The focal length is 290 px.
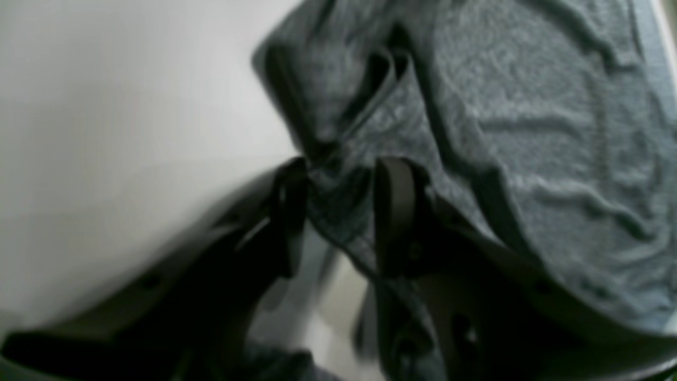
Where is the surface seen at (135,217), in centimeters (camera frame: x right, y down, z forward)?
(-7.2, 0.8, 9.9)

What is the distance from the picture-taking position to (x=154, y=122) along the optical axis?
0.325 ft

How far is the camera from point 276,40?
0.117m

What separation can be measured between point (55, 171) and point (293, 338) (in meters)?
0.106

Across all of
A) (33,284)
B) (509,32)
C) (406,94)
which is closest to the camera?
(33,284)

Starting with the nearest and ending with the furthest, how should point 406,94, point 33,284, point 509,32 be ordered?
point 33,284
point 406,94
point 509,32

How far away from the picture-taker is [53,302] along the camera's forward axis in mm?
90

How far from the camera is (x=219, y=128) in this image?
109 millimetres

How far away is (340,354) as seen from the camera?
14.0 cm

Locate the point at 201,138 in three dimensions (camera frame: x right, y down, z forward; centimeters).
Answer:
(-5.3, -2.0, 10.7)

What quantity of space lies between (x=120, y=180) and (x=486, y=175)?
0.171 m

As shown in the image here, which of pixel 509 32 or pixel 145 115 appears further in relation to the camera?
pixel 509 32

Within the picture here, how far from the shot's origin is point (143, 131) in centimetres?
9.8

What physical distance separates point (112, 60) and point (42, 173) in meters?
0.042

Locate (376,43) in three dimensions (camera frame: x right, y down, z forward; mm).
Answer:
(15, -68, 129)

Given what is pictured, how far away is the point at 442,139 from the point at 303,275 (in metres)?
0.097

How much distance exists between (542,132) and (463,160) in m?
0.083

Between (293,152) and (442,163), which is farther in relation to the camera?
(442,163)

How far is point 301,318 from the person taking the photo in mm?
129

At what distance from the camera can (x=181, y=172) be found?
0.342 feet

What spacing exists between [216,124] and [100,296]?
0.232 feet

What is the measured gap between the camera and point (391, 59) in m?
0.132

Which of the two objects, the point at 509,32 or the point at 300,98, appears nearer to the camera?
the point at 300,98
